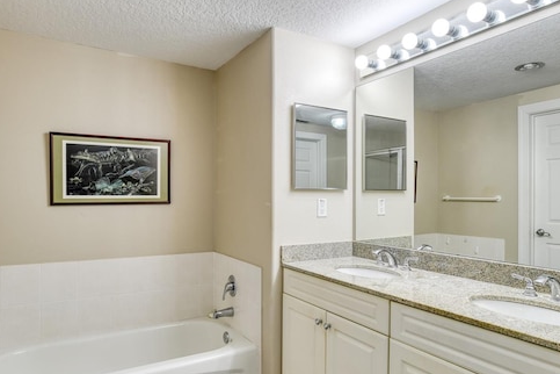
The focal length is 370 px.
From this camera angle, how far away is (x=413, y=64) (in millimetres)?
2230

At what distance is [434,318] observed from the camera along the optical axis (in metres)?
1.39

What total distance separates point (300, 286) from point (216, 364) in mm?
734

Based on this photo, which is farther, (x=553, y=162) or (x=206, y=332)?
(x=206, y=332)

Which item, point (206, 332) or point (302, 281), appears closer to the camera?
point (302, 281)

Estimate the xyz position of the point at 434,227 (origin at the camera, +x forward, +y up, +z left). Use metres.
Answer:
(2.14, -0.23, -0.90)

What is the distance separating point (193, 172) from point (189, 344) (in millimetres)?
1325

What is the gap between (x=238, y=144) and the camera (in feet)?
8.80

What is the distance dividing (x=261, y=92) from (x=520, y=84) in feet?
4.68

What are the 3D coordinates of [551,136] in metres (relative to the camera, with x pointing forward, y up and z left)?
(1.65, 0.23, -1.22)

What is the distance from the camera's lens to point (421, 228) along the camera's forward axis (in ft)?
7.25

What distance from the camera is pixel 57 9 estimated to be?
209 cm

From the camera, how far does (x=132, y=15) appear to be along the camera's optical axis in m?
2.14

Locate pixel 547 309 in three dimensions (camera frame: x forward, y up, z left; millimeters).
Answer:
(1413, -477, -1043)

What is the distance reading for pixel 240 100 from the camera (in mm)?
2672

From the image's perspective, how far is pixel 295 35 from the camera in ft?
7.71

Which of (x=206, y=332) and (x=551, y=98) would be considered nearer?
(x=551, y=98)

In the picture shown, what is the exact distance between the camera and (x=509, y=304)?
152 centimetres

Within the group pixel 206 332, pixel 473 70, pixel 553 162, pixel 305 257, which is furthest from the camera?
pixel 206 332

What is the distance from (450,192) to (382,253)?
0.54 meters

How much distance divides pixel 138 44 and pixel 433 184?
2.13 meters

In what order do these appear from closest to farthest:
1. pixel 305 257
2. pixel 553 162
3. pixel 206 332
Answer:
1. pixel 553 162
2. pixel 305 257
3. pixel 206 332

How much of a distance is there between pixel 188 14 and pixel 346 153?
128 cm
